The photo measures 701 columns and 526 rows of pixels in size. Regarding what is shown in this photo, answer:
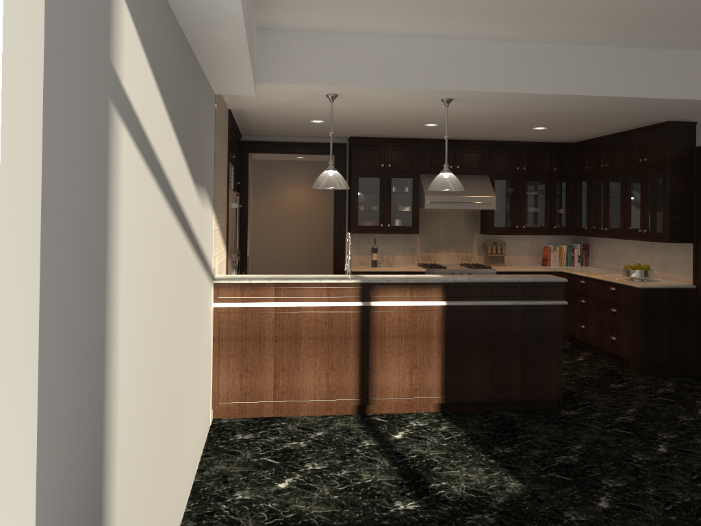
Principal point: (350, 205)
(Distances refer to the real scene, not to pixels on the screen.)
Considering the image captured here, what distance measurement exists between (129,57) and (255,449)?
3.05 metres

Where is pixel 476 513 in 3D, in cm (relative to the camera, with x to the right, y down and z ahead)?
(68, 166, 326)

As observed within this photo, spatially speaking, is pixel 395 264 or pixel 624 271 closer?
pixel 624 271

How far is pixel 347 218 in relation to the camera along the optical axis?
809 cm

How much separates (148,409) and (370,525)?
1509mm

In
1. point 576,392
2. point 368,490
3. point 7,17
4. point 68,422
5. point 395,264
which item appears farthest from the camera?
point 395,264

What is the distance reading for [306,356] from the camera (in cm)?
471

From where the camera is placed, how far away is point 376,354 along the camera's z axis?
4.78m

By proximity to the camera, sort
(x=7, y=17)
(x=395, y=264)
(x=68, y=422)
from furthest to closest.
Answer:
(x=395, y=264), (x=68, y=422), (x=7, y=17)

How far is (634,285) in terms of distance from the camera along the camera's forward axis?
20.4 ft

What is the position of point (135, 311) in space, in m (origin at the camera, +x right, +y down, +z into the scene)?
(-0.72, 0.35, 2.02)

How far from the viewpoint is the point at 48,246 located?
123 cm

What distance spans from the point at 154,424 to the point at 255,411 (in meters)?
2.47

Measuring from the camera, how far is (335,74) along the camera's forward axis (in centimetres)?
467

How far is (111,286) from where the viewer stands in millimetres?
1716

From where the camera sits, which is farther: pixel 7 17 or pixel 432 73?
pixel 432 73

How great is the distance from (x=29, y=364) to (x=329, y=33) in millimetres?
4096

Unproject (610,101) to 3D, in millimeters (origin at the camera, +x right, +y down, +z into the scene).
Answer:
(2231, -894, 5190)

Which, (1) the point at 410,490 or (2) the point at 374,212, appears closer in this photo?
(1) the point at 410,490

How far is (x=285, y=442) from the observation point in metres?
4.23

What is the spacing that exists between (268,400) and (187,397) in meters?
1.49

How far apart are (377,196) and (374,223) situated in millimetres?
348

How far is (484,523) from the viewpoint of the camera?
315 cm
